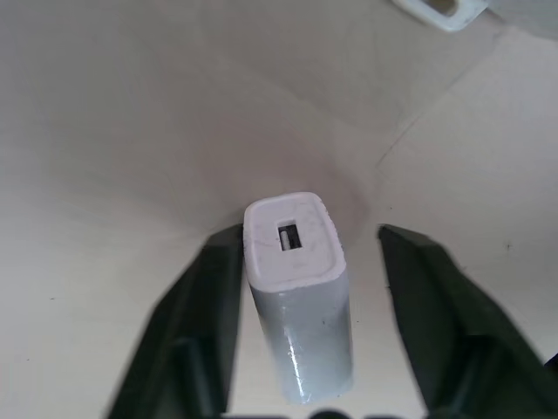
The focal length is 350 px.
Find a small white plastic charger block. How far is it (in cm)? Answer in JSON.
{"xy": [293, 250], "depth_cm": 8.5}
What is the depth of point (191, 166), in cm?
9.4
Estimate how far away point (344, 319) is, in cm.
8.7
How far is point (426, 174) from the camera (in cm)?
10.4
